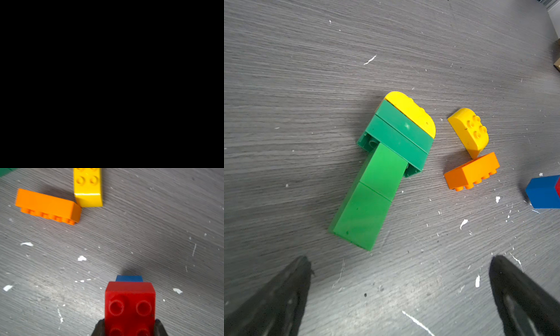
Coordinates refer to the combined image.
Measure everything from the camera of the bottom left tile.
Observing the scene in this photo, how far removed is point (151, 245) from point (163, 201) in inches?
2.26

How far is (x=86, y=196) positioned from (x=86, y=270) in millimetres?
89

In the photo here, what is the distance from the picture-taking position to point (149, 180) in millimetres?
183

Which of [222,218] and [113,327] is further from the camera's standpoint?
[222,218]

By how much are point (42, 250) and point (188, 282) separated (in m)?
0.20

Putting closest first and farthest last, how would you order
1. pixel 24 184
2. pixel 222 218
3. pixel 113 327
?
pixel 113 327
pixel 222 218
pixel 24 184

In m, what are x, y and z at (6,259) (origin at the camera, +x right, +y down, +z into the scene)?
(-0.137, 0.009, 0.211)

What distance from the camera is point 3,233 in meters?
0.21

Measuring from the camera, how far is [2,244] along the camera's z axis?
211 mm

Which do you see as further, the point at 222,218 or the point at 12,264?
the point at 12,264

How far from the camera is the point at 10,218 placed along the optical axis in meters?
0.21

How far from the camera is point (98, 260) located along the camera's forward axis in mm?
196

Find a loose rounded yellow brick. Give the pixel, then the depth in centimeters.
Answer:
(88, 179), 17.3 centimeters

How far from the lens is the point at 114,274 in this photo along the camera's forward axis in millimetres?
194

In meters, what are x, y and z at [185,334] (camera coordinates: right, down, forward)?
(0.100, 0.103, 0.186)

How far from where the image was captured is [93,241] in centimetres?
19.6

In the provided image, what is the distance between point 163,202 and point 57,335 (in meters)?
0.22

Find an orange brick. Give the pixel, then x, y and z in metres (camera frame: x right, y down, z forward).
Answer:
(47, 206), at (-0.070, -0.048, 0.169)

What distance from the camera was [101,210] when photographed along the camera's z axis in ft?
0.63
